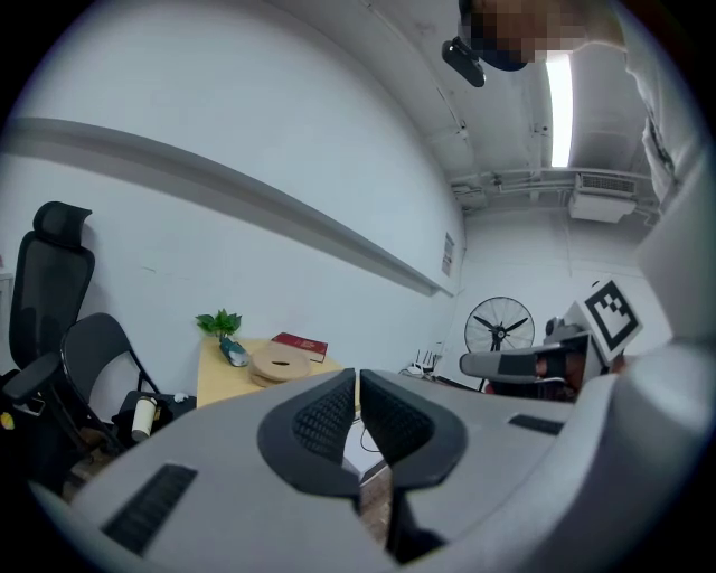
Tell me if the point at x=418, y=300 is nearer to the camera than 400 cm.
Yes

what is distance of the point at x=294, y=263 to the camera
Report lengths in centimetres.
94.2 cm

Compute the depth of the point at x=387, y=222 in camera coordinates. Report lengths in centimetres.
122.9 cm

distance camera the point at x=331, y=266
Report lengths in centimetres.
111.8 cm

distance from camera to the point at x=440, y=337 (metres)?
2.509 m

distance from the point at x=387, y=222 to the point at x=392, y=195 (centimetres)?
25.0 cm

